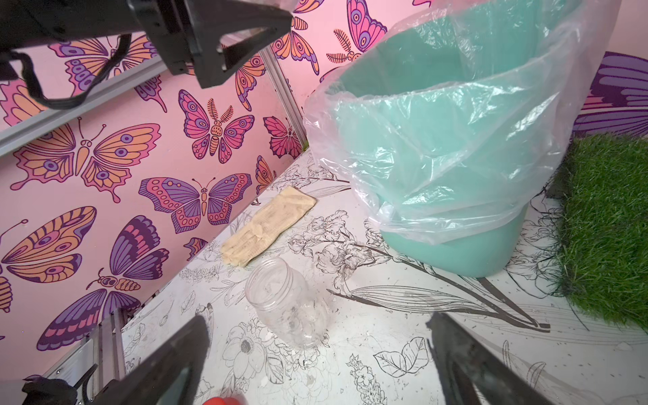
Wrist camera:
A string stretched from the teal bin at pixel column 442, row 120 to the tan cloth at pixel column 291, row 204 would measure 46 centimeters.
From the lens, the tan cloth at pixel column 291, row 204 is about 59 centimeters away.
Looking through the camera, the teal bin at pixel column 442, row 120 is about 17 centimeters away.
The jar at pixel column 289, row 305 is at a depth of 28 centimeters.
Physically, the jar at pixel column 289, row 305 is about 14 centimeters in length.
